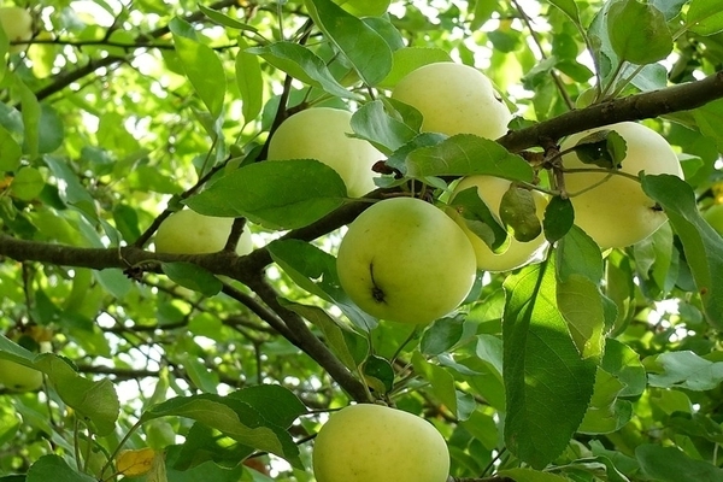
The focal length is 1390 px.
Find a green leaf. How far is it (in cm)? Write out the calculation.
Position in the image: (541, 370)
Endpoints: (534, 266), (546, 464)
Size in the image = √((546 - 534)² + (464 - 266)²) = 198 px
Physical size ≈ 9.8 cm
Depth = focal length × physical size / size in the image = 1390 × 9.8 / 198 = 68.8 cm
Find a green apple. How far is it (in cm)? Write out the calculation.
Position in the image: (406, 262)
Endpoints: (339, 247), (474, 277)
Size in the image = √((474 - 339)² + (277 - 247)²) = 138 px
Physical size ≈ 6.6 cm
Depth = focal length × physical size / size in the image = 1390 × 6.6 / 138 = 66.5 cm
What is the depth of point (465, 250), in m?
0.673
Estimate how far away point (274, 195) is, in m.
0.681
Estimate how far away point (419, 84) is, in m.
0.748
